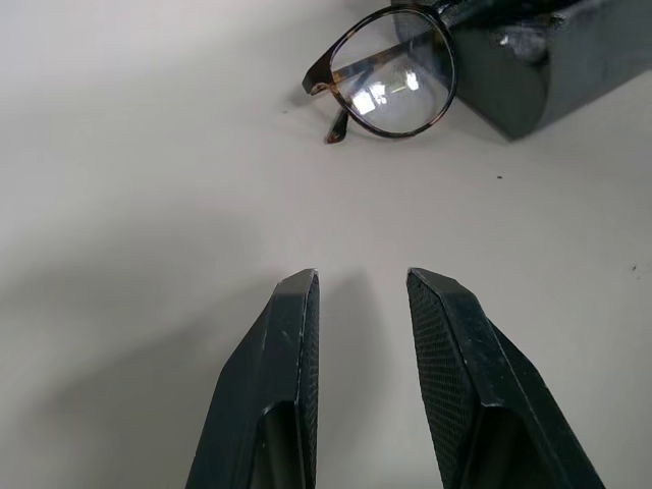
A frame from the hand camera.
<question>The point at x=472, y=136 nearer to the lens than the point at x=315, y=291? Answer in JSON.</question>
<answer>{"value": false}</answer>
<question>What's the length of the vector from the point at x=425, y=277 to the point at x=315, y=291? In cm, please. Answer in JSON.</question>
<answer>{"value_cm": 2.4}</answer>
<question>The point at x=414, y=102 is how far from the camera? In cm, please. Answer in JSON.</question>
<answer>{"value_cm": 16.4}</answer>
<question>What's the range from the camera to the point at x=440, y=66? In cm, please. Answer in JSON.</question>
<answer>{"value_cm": 16.1}</answer>
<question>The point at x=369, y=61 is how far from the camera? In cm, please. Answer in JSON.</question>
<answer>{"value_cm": 16.3}</answer>
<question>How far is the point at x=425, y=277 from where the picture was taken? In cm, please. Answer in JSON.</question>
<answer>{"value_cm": 8.9}</answer>
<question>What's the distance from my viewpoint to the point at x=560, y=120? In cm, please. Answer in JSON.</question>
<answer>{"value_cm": 15.8}</answer>
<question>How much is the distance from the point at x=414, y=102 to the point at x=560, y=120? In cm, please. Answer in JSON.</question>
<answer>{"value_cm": 5.8}</answer>
